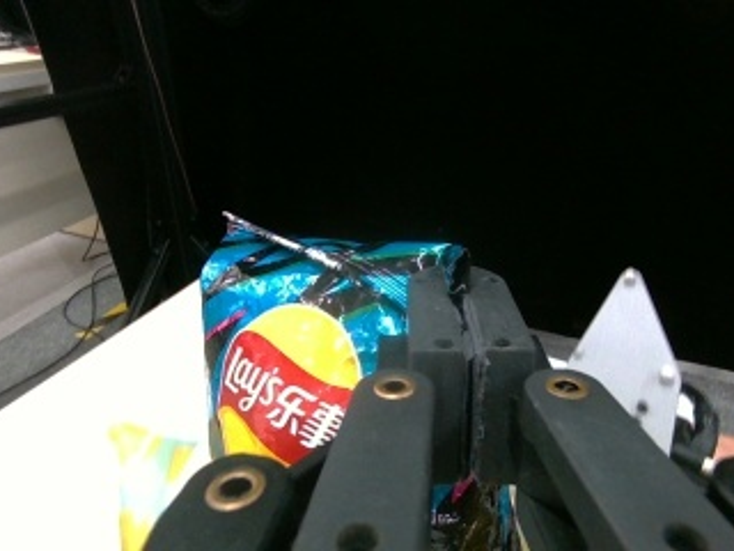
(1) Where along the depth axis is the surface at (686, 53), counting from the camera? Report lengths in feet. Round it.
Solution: 3 feet
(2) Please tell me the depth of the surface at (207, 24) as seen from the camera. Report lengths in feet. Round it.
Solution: 4 feet
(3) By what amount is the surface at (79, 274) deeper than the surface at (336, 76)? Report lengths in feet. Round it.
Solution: 2 feet
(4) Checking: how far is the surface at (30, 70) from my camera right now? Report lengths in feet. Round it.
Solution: 5 feet
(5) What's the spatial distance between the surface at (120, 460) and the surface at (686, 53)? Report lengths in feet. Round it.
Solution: 4 feet
